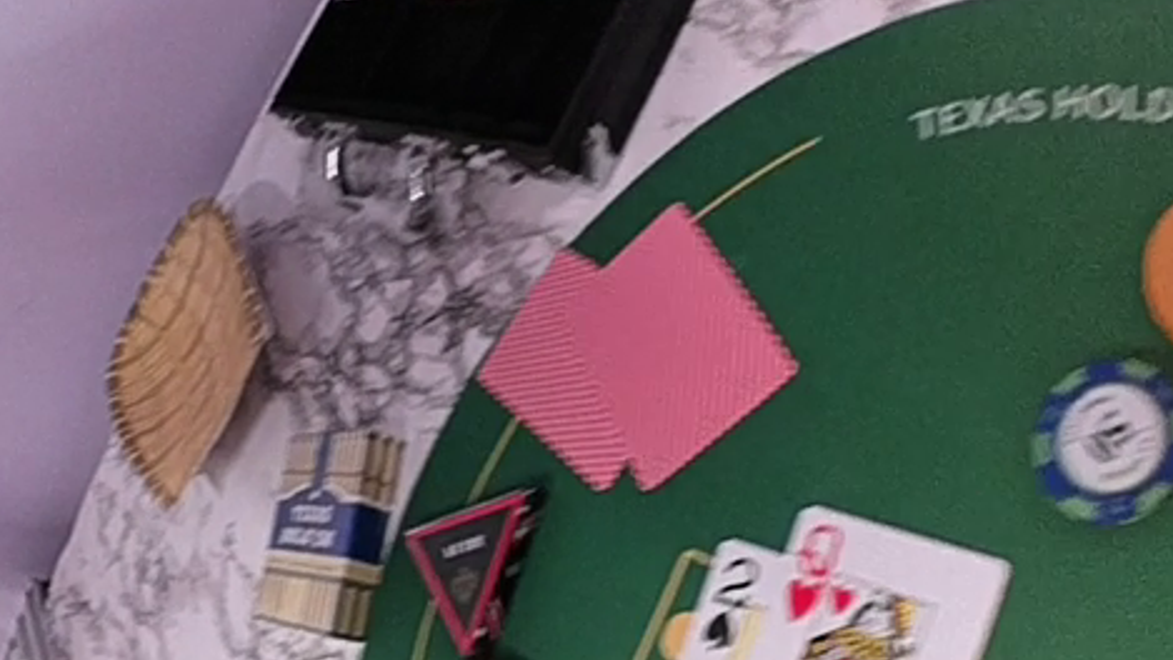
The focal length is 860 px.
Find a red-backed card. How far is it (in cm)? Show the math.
Location: (681, 348)
Opposite edges: (604, 391), (742, 288)
Span in pixels = sqrt((742 - 604)^2 + (391 - 288)^2) = 172 px
Physical span: about 6.0 cm
Depth = focal length * physical span / span in pixels = 860 * 6.0 / 172 = 30.0 cm
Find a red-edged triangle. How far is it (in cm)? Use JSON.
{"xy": [463, 551], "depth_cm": 31.1}
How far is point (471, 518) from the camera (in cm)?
31.4
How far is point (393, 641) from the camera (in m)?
0.337
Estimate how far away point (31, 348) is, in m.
0.644
